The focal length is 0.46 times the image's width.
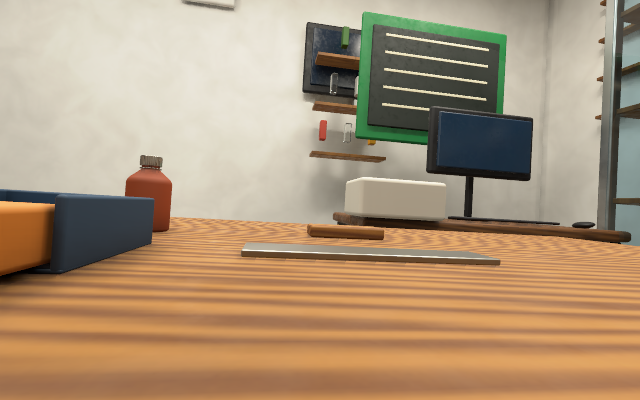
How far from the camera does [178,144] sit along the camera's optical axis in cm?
288.4

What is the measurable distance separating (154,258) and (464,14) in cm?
411.9

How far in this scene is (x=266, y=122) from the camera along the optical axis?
3014 mm

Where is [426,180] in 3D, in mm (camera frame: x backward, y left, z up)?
(-3271, -1146, 210)

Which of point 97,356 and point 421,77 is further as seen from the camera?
point 421,77

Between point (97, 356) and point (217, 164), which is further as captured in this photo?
point (217, 164)

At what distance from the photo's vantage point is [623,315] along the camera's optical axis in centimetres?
19.3

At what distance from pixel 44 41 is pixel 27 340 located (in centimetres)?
380.3

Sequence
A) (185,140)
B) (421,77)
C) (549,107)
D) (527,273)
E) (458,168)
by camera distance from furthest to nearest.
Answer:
1. (549,107)
2. (185,140)
3. (421,77)
4. (458,168)
5. (527,273)

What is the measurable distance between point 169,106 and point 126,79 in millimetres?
442

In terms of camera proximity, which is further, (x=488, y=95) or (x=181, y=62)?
(x=181, y=62)

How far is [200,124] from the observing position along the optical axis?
2.917 metres

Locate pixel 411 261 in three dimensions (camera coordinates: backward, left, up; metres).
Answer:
(-0.341, -0.103, -0.069)

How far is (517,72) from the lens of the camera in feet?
11.334

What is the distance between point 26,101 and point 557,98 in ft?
17.253

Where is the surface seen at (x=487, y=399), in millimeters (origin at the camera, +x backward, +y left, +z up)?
(-96, -53, -63)

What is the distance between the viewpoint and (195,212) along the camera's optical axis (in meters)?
2.902

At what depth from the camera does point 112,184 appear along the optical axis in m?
2.792

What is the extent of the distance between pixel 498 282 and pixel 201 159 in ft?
9.785

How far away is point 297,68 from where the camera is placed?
306.6 centimetres

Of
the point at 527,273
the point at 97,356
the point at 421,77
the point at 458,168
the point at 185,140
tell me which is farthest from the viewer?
the point at 185,140

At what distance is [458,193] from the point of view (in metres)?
3.327

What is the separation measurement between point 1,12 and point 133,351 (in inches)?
161.65
